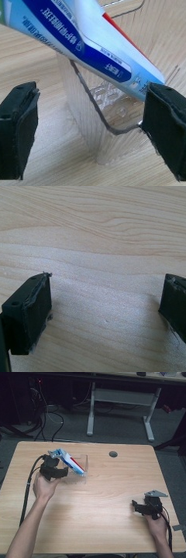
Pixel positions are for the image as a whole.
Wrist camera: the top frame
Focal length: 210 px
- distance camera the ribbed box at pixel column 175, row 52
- roughly 20.5 centimetres
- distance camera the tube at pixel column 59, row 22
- roughly 10.0 centimetres
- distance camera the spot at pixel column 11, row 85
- roughly 24.0 centimetres
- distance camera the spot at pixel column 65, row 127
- roughly 22.1 centimetres
